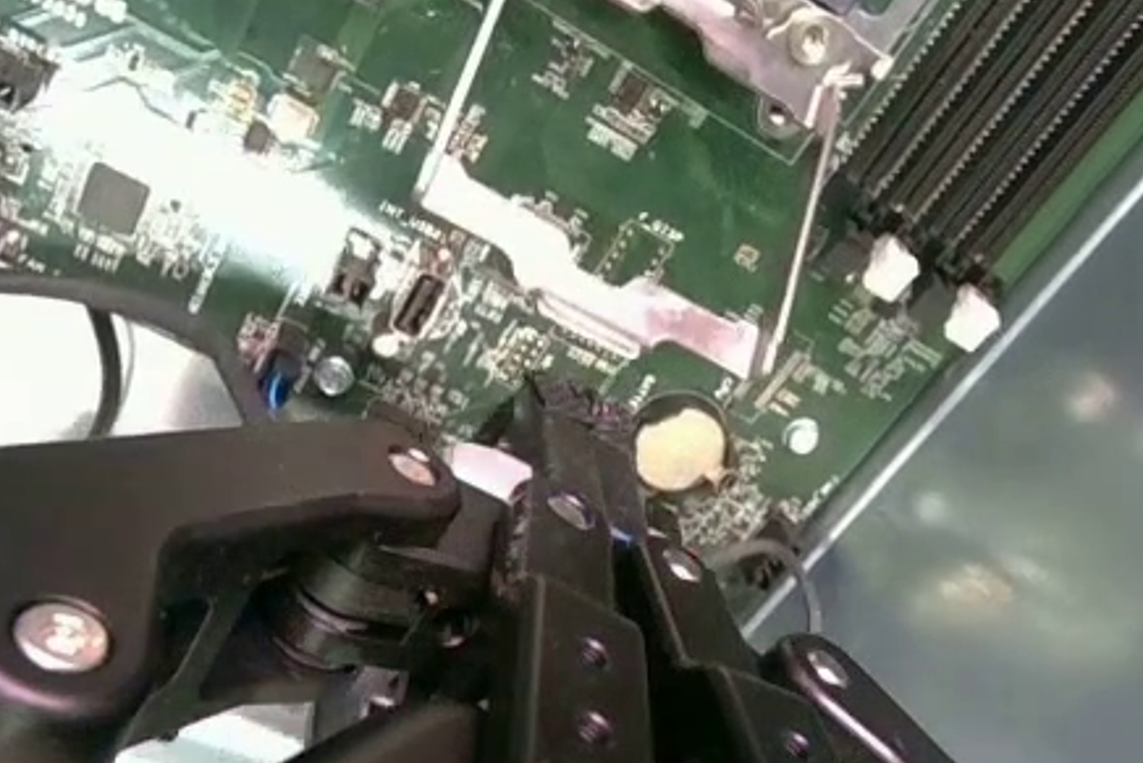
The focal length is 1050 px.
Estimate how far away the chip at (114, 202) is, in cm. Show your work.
Real span ≈ 1.1 cm
Opposite edges: (85, 188), (141, 216)
Apparent span = √((141 − 85)² + (216 − 188)²) = 63 px
Depth = focal length × real span ÷ apparent span = 1050 × 1.1 ÷ 63 = 18.3 cm
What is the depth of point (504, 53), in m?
0.18
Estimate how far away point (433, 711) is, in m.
0.09
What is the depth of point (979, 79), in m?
0.18
